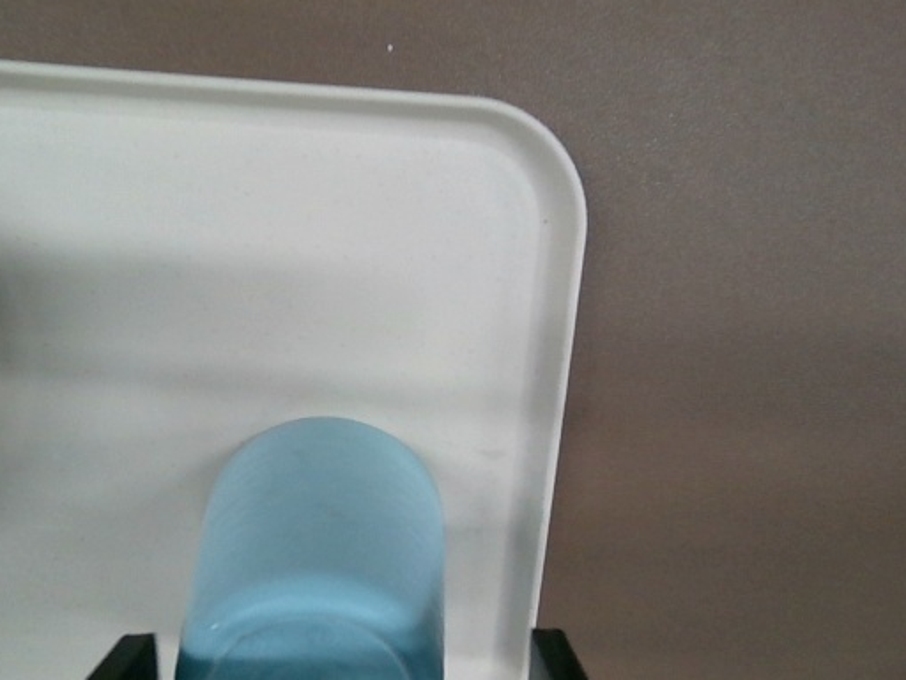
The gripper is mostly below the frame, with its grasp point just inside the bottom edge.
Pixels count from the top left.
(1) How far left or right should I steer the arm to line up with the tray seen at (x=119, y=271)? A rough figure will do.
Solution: left 7 cm
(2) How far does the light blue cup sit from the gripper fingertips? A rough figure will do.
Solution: ~3 cm
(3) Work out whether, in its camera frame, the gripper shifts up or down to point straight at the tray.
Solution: up
